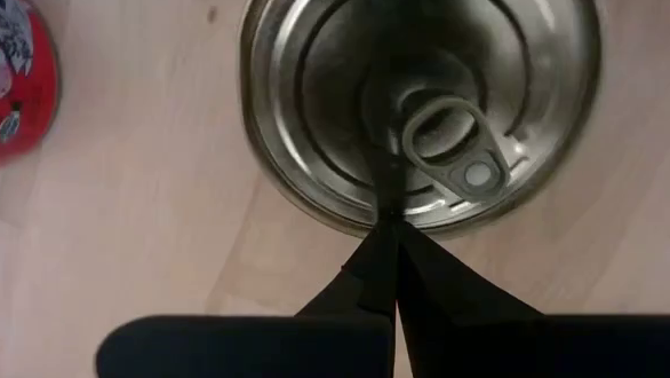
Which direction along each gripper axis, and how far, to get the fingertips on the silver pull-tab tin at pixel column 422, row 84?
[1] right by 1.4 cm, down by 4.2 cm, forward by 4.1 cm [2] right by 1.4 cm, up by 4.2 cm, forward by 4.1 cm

2

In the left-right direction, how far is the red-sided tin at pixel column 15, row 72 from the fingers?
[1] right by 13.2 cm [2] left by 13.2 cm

2

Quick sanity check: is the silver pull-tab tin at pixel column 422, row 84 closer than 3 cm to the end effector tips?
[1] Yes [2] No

2

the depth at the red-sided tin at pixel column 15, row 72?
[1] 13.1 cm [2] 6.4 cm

1

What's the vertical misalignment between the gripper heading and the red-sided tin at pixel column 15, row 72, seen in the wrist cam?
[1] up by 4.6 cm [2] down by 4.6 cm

1

